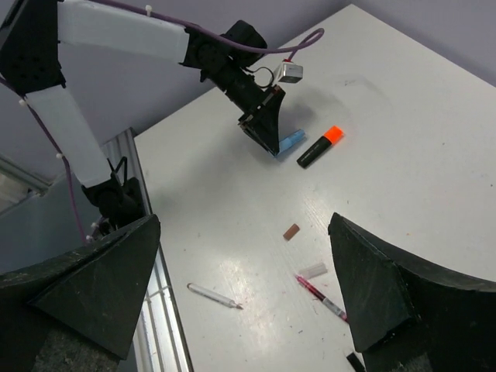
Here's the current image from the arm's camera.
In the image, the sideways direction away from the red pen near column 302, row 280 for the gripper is left.
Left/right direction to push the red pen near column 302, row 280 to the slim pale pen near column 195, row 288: left.
